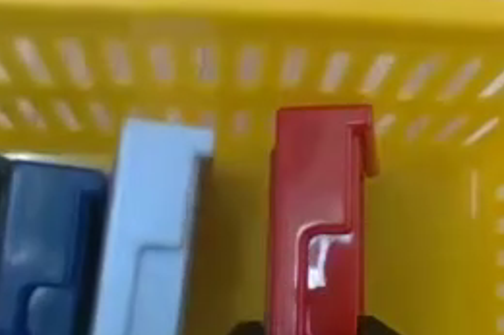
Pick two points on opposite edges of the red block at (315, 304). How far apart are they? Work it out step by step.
Real size ≈ 1.5 cm
Edges: (268, 304), (361, 305)
Size in the image = √((361 − 268)² + (305 − 304)²) = 93 px
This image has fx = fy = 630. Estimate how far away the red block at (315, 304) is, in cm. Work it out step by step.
Distance from the camera = focal length × real size / size in the image = 630 × 1.5 / 93 = 10.2 cm
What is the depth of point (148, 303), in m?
0.105
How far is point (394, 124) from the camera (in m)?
0.124
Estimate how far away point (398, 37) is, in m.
0.090
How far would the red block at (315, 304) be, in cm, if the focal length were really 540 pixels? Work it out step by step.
Distance from the camera = focal length × real size / size in the image = 540 × 1.5 / 93 = 8.7 cm
